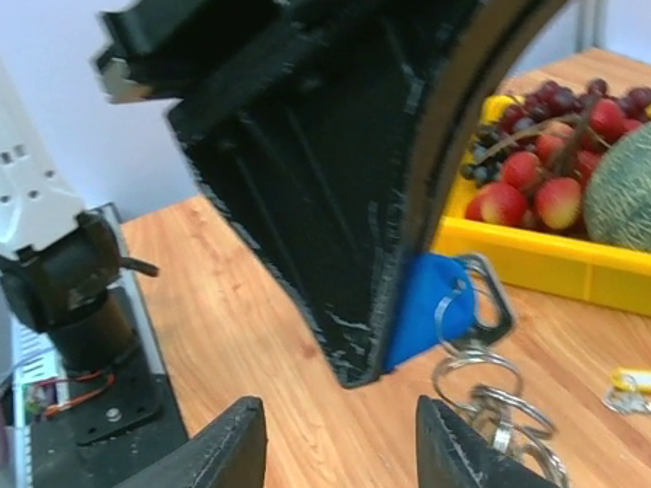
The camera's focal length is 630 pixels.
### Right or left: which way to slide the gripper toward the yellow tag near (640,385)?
right

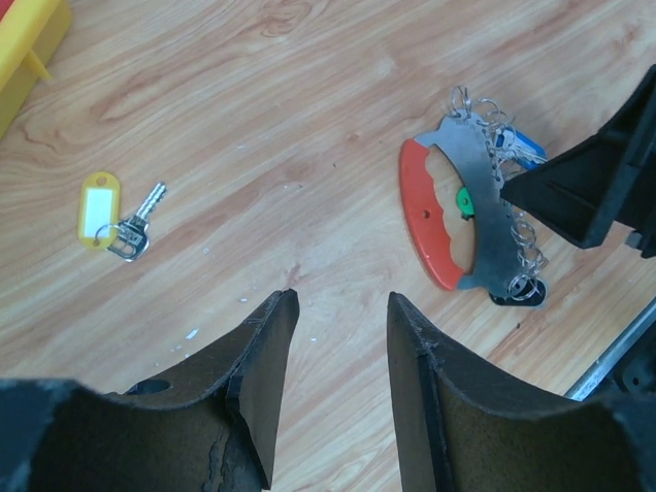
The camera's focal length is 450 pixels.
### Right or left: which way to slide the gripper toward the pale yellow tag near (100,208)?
left

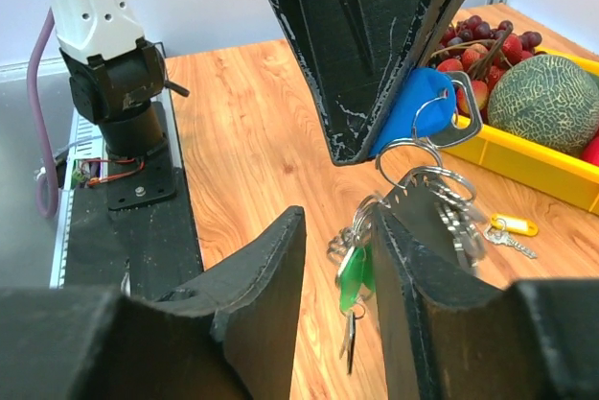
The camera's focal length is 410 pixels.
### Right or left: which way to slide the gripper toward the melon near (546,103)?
right

